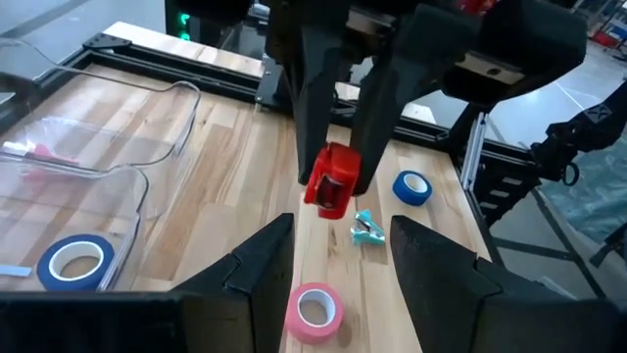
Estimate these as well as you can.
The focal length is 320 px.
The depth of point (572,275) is 1896 mm.
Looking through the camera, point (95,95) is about 524 mm away.
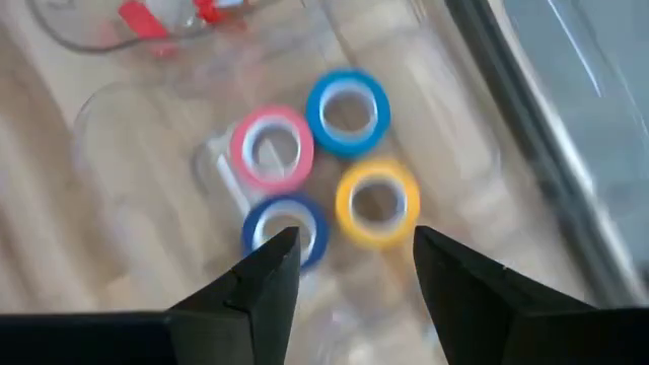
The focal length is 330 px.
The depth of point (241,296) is 62 mm.
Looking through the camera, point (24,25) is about 260 mm away.
